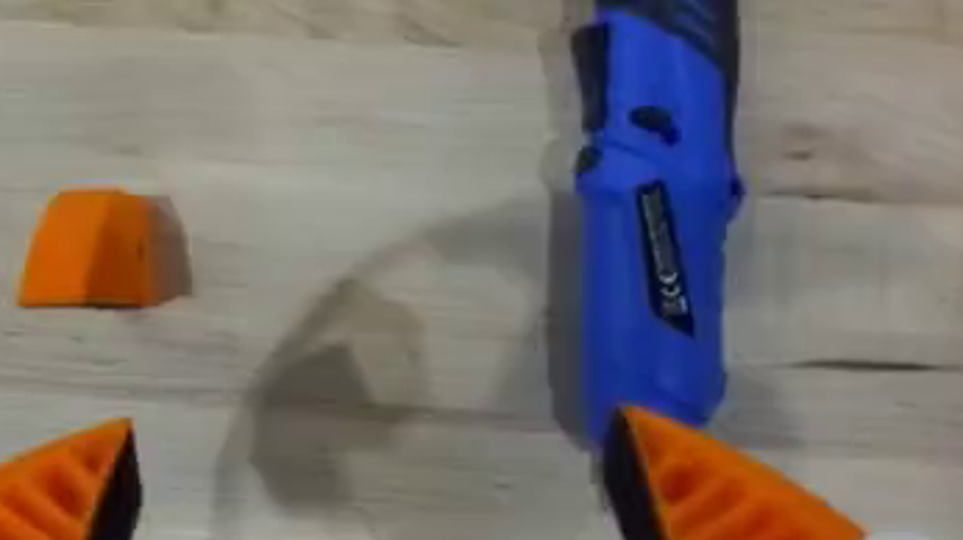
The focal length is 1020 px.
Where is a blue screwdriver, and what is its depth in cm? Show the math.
Position in the image: (655, 57)
Edges: (576, 174), (735, 171)
Size in pixels = √((735 - 576)² + (174 - 171)²) = 159 px
Real size ≈ 5.2 cm
Depth = focal length × real size / size in pixels = 1020 × 5.2 / 159 = 33.4 cm
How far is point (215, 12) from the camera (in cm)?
37.4
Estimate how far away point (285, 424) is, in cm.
38.3
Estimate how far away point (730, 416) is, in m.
0.375
